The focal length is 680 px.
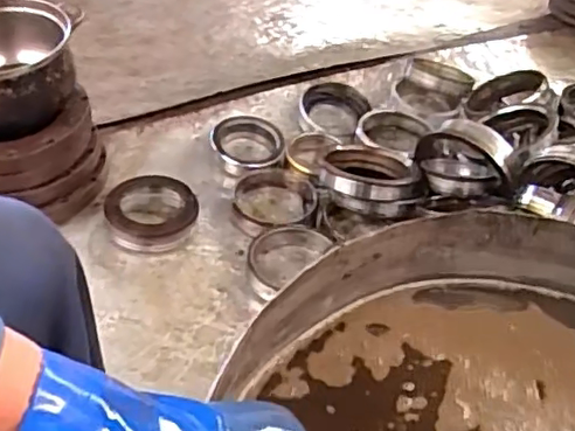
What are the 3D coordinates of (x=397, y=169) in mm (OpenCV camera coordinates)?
(173, -72, 1059)

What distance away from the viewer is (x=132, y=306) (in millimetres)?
921

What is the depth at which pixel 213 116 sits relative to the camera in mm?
1158

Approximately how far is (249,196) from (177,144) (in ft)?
0.519

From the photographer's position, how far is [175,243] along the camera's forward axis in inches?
39.28

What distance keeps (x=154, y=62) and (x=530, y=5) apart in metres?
0.884

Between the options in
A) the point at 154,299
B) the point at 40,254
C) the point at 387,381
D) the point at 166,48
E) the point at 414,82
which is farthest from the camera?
the point at 166,48

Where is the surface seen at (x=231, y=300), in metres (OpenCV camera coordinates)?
(-0.076, 0.115, 0.942)

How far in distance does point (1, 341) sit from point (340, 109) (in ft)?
3.079

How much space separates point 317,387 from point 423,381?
8.9 cm

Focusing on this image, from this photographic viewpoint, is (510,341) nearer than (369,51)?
Yes

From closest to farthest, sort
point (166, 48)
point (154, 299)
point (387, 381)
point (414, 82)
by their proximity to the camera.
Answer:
point (387, 381)
point (154, 299)
point (414, 82)
point (166, 48)

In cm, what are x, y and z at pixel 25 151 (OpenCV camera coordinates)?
(-35.4, -8.7, 90.4)

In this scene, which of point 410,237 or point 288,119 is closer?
point 410,237

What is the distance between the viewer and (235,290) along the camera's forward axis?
0.955 meters

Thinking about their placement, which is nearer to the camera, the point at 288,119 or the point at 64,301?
the point at 64,301

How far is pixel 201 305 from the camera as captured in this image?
36.64 inches

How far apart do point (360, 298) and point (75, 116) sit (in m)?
0.552

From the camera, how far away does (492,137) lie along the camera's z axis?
1.003 meters

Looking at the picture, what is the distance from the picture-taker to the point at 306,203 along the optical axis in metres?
1.076

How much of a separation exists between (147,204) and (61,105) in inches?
8.41

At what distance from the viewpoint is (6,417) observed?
333mm

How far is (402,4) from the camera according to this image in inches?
62.30
